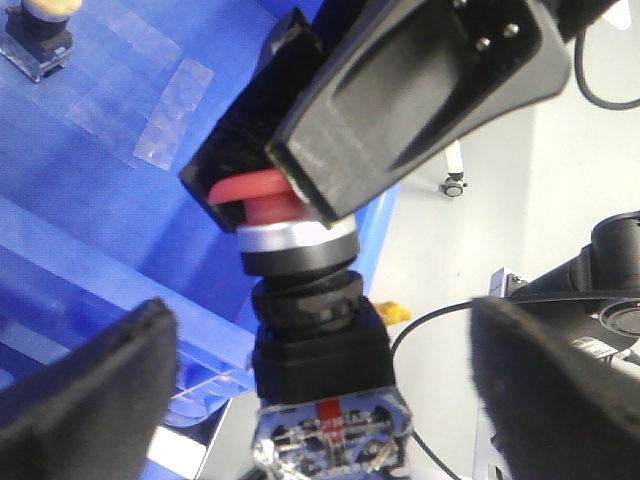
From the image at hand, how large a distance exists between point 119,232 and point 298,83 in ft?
0.874

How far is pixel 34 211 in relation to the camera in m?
0.339

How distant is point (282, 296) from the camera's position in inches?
4.90

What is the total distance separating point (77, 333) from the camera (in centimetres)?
27.7

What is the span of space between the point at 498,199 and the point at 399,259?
56.3 cm

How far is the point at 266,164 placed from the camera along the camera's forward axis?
0.446 feet

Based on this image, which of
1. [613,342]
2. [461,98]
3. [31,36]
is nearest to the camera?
[461,98]

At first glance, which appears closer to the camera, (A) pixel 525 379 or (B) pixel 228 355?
(A) pixel 525 379

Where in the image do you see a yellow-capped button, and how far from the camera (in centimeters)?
(45, 30), 34.5 centimeters

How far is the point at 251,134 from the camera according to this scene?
135 mm

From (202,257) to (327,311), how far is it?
0.920 ft

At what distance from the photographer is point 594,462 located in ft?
0.242

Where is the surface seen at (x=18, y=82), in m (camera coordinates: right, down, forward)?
(-0.227, -0.102, 0.372)

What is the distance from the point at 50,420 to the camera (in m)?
0.069

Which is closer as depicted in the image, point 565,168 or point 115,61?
point 115,61

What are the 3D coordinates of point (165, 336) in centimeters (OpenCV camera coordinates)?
(-3.2, 2.4, 10.2)

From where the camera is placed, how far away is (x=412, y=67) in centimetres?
11.2

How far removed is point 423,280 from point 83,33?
124.9cm
